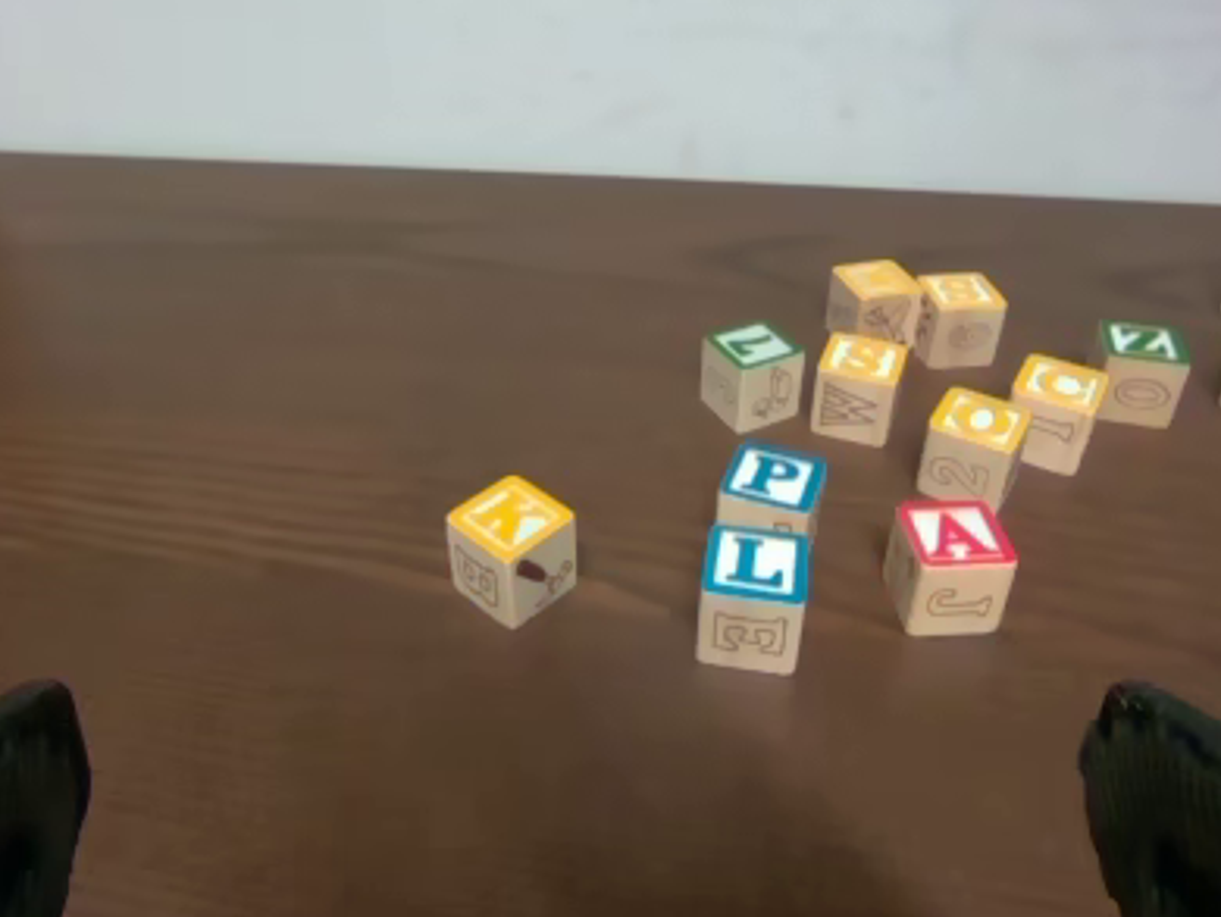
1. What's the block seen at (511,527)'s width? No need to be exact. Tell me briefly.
Maybe 5 centimeters.
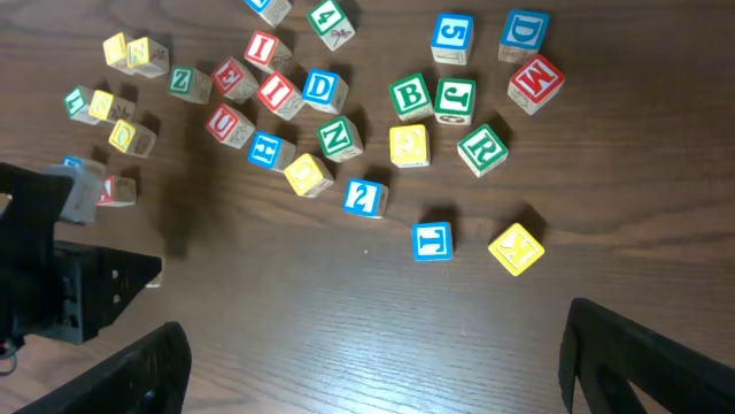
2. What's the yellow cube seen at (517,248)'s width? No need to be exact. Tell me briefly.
Maybe 3 centimeters.
